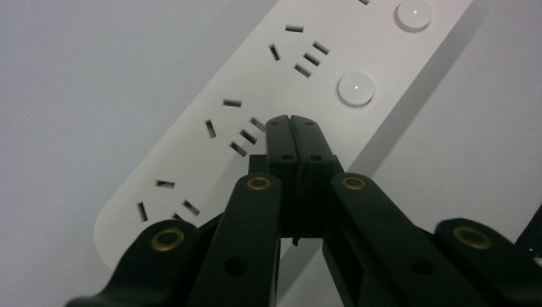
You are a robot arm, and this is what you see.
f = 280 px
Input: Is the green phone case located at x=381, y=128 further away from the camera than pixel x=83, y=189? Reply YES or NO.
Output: No green phone case in view, so I can't say.
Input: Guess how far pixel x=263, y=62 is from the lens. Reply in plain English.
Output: Close to 11.9 centimeters.
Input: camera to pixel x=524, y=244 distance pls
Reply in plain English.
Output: I'd say 12.9 centimeters.
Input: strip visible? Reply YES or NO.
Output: YES
